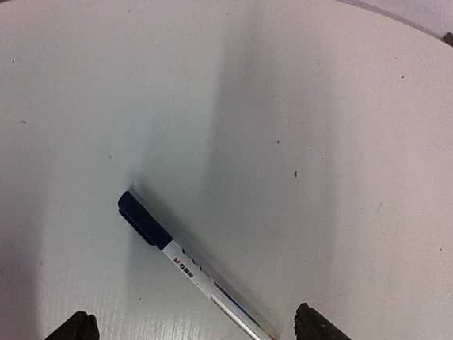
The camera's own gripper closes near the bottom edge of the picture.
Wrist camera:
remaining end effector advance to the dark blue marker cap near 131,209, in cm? 8.3 cm
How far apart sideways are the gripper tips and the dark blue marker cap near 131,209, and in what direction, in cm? Left: 4.1 cm
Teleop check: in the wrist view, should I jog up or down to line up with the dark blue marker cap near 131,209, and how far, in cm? Up: 0.3 cm
